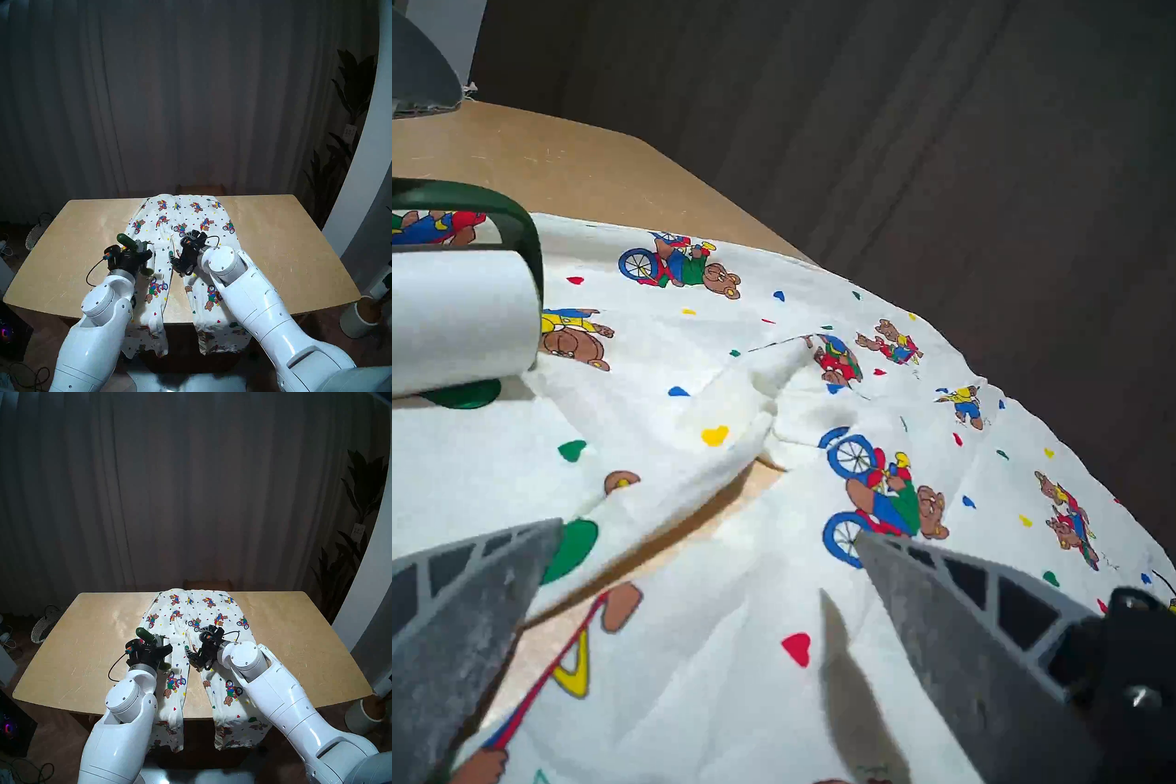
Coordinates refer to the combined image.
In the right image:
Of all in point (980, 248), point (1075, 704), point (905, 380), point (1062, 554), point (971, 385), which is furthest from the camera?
point (980, 248)

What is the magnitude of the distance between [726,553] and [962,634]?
0.222 ft

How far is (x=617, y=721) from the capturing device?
79 millimetres

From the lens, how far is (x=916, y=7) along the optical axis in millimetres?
926

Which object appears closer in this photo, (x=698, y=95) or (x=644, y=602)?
(x=644, y=602)

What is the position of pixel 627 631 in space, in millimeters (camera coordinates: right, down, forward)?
(-34, 54, 93)

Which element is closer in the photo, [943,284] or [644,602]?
[644,602]

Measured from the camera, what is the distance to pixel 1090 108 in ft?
2.56

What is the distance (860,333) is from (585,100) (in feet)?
6.73

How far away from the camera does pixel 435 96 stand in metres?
0.09

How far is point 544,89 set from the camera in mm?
1835

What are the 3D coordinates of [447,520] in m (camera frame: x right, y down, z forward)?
(-0.081, 0.032, 0.094)

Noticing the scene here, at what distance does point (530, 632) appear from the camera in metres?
0.09

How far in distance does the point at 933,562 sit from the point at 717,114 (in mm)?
1515

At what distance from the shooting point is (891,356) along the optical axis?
32.8 centimetres

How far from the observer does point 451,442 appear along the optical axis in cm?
11.1

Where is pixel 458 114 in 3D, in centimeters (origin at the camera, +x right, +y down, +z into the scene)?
(-31.1, -27.9, 36.4)

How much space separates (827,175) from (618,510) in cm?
117.6

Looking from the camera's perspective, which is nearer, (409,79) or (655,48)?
(409,79)

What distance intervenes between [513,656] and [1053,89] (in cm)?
113.7

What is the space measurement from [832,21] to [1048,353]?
3.083ft

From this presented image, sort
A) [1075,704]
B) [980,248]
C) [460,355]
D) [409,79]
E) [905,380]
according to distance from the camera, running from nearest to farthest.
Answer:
[1075,704] → [409,79] → [460,355] → [905,380] → [980,248]

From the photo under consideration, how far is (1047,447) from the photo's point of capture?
0.33m
